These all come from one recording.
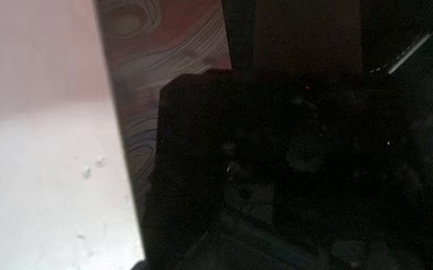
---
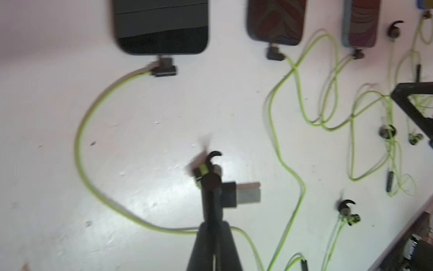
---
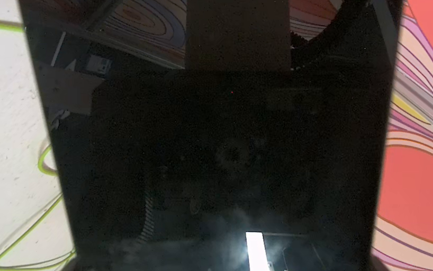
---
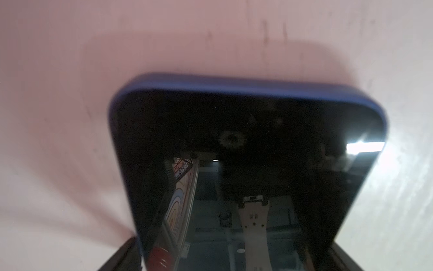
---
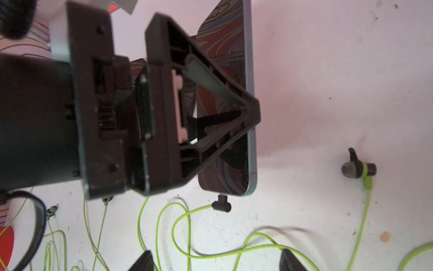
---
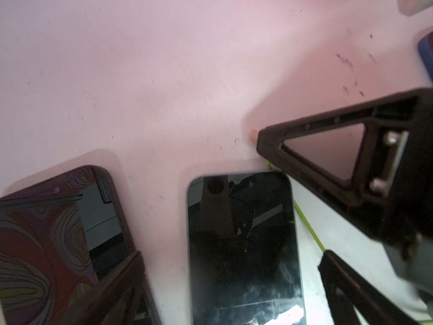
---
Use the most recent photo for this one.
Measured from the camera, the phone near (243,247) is 4.8 in away.
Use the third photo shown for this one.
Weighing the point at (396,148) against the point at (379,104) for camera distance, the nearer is the point at (379,104).
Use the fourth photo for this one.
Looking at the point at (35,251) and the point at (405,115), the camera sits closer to the point at (405,115).
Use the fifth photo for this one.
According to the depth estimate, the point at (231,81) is 4.9 in from the camera.
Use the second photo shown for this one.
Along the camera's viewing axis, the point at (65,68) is 5.7 in out.
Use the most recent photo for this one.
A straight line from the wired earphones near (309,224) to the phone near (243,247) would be 2.0 in long.
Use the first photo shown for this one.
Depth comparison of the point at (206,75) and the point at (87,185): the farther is the point at (87,185).
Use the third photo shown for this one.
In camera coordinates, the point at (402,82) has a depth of 28.4 in.
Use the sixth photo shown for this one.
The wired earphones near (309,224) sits 5.0 in from the camera.
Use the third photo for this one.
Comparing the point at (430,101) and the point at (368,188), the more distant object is the point at (430,101).
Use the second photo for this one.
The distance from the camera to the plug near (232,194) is 3.7 in.
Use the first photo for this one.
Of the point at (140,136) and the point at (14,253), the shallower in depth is the point at (140,136).
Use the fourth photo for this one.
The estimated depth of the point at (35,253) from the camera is 3.9 in.
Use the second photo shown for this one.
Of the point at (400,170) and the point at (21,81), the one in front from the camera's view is the point at (21,81).
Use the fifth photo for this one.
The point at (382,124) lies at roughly 6.7 in from the camera.
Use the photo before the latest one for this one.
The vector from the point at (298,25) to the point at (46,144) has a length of 10.3 in.
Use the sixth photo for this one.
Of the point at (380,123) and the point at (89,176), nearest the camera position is the point at (380,123).
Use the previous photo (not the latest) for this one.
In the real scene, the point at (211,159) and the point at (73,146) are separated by 2.6 in, point to point.
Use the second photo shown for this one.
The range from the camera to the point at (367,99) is 14.0 in.
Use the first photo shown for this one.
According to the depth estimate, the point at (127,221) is 6.3 in from the camera.
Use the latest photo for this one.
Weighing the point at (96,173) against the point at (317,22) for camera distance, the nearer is the point at (96,173).
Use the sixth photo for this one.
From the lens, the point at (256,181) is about 4.9 in away.
